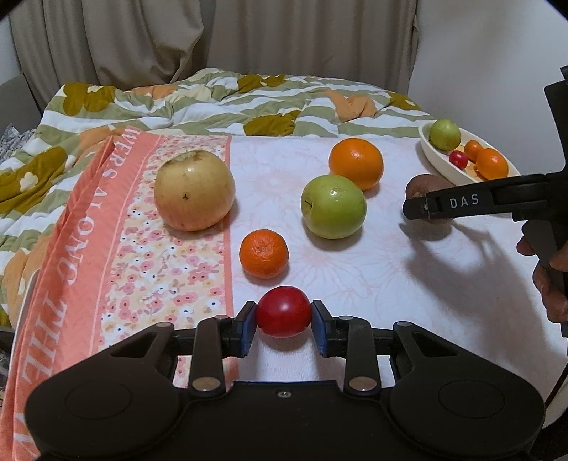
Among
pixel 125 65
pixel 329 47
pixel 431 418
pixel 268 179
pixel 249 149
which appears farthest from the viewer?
pixel 329 47

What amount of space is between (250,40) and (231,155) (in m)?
1.20

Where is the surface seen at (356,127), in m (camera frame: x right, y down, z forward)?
(0.236, -0.341, 0.806)

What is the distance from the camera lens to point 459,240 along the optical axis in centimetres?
23.6

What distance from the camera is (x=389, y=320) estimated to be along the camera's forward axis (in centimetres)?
17.8

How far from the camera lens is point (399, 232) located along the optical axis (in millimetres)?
238

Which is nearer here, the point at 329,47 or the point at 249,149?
the point at 249,149

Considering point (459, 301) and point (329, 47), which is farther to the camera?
point (329, 47)

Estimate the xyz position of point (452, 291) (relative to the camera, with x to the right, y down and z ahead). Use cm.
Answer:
(14.8, 5.1, 19.4)

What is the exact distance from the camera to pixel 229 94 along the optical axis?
94.5cm

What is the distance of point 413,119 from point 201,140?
85.1 centimetres

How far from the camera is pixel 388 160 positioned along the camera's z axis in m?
0.32

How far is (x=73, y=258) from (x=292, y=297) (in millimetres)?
213

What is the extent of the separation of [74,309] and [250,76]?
1193 millimetres

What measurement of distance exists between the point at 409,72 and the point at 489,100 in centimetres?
58.2

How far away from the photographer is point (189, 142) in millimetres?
354

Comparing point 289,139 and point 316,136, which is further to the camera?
point 316,136

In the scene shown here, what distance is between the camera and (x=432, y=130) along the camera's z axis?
34.8cm

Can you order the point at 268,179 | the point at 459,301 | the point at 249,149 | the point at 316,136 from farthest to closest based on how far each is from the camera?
1. the point at 316,136
2. the point at 249,149
3. the point at 268,179
4. the point at 459,301

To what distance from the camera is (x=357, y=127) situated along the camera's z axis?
809mm

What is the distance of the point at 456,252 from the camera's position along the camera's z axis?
0.23 meters

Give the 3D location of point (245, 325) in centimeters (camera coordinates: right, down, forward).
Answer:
(-1.7, 4.2, 11.2)

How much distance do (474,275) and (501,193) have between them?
0.13m
